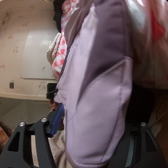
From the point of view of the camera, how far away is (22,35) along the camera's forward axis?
86.1 centimetres

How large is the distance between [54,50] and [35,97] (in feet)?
2.468

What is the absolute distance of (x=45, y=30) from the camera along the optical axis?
0.989 m

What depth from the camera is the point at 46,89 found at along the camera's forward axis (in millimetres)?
1108

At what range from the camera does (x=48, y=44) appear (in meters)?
1.039

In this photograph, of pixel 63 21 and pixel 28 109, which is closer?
pixel 63 21

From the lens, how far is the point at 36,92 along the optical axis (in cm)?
105.8

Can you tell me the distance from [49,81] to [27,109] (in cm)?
65.1

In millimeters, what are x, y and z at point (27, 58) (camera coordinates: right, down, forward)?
(-851, -394, 955)

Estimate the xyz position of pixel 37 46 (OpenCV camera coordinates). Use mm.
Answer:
(-715, -580, 988)

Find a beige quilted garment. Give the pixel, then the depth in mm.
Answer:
(52, 49), 783 mm

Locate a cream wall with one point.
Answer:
[11,39]

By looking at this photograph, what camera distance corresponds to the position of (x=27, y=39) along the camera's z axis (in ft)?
2.989

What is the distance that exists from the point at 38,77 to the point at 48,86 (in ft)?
1.875

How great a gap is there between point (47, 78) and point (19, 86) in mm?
500

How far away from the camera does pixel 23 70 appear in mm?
947

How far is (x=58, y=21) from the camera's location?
86.2 centimetres
